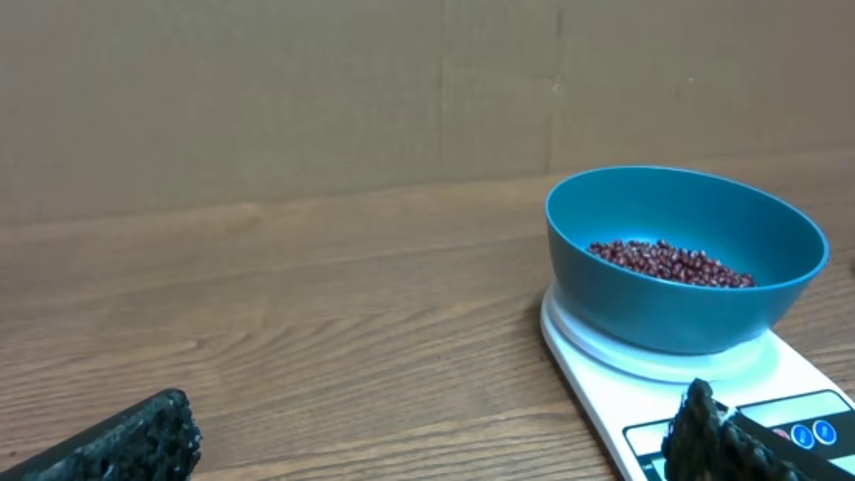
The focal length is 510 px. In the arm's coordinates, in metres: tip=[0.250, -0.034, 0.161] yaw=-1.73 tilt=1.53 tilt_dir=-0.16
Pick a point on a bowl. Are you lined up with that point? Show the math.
Bowl: at (711, 214)
Where the gripper would land, going straight down: below the image
Offset right in the image ≈ 0.207 m
Offset up in the image ≈ 0.277 m
Image right, in the arm's axes = (cos(yaw), sin(yaw)) = (cos(-1.73), sin(-1.73)) = (-0.159, -0.987)
Image up, in the arm's axes = (-sin(yaw), cos(yaw)) = (0.987, -0.159)
Move = offset right · image right + offset up · image up = 0.207 · (-0.159, -0.987) + 0.277 · (0.987, -0.159) = (0.240, -0.248) m
New position = tip + move = (0.250, -0.034) + (0.240, -0.248) = (0.490, -0.282) m
Distance to move = √(0.240² + (-0.248)²) = 0.345 m
Lined up (within 0.02 m)? 0.345 ≥ 0.02, so no
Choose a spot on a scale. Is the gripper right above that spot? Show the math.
Scale: at (629, 379)
Where the gripper would land, going straight down: below the image
Offset right in the image ≈ 0.118 m
Offset up in the image ≈ 0.166 m
Image right, in the arm's axes = (cos(yaw), sin(yaw)) = (cos(-1.73), sin(-1.73)) = (-0.159, -0.987)
Image up, in the arm's axes = (-sin(yaw), cos(yaw)) = (0.987, -0.159)
Move = offset right · image right + offset up · image up = 0.118 · (-0.159, -0.987) + 0.166 · (0.987, -0.159) = (0.145, -0.143) m
New position = tip + move = (0.250, -0.034) + (0.145, -0.143) = (0.395, -0.177) m
Distance to move = √(0.145² + (-0.143)²) = 0.204 m
Lined up (within 0.02 m)? 0.204 ≥ 0.02, so no
